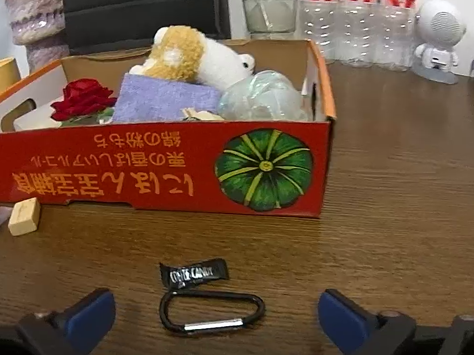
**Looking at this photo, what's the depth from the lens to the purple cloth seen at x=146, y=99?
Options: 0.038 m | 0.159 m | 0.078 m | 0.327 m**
0.327 m

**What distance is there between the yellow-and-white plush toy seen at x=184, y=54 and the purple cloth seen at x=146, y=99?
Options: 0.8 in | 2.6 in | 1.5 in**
2.6 in

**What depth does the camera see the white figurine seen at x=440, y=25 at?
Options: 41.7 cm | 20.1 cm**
41.7 cm

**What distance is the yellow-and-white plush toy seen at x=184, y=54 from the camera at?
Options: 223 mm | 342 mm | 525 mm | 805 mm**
342 mm

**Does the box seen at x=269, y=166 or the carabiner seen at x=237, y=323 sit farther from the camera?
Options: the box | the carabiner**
the box

